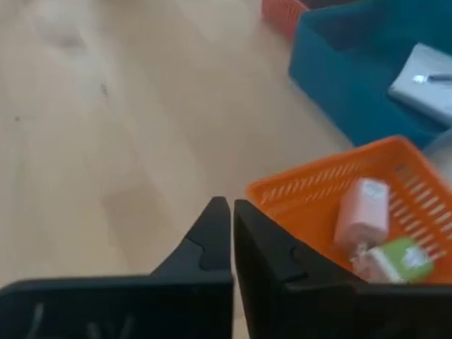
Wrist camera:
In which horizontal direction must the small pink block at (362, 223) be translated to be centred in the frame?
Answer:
left
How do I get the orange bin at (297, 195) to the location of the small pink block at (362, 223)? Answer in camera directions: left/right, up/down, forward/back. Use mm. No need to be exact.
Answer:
right: 41, down: 18, back: 23
